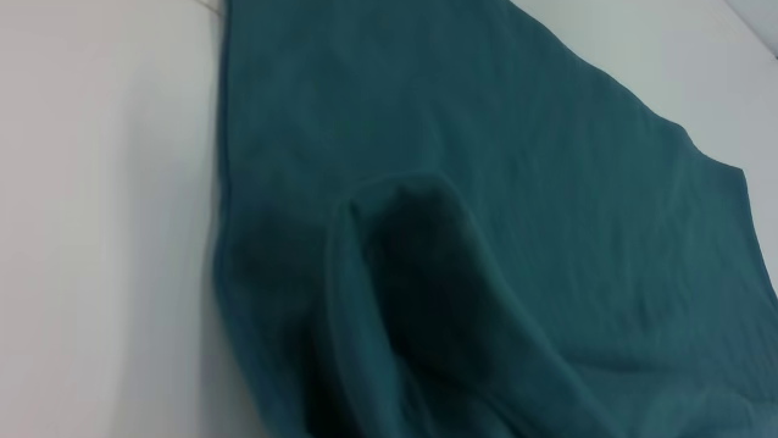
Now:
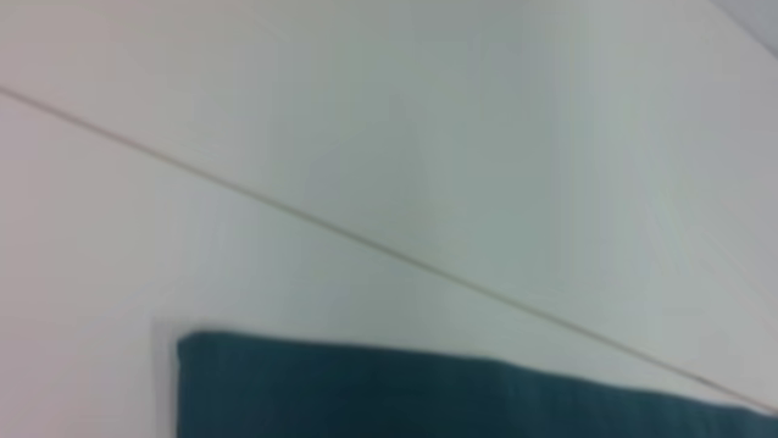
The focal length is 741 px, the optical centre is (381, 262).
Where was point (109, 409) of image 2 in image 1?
[111, 238]
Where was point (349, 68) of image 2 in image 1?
out of view
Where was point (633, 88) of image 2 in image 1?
[636, 41]
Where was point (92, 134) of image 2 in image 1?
out of view
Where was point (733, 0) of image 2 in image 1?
out of view
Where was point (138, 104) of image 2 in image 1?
out of view
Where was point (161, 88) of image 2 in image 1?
out of view
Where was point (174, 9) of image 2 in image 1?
out of view
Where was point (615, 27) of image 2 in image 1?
out of view
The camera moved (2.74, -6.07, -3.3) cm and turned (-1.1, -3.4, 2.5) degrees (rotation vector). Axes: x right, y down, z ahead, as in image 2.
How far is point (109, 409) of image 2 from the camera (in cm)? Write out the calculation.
Same point in image 1: (111, 238)
Lens distortion: small
Corrected for the turn = (111, 238) rotated by (1.1, 3.4, -2.5) degrees = (159, 235)
Shift in y = 235 - 409 = -174 px
Pixels from centre = 235 - 262 = -27 px
Depth = (focal length × move down - pixels from centre × move ahead) / shift = (741 × (-6.07) - (-27) × (-3.3)) / (-174) = (-4497.87 - 89.1) / (-174) = -4586.97 / (-174) = 26.4 cm
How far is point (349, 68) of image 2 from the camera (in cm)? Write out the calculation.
Same point in image 1: out of view, so can't triangulate
Depth ≈ 43.6 cm
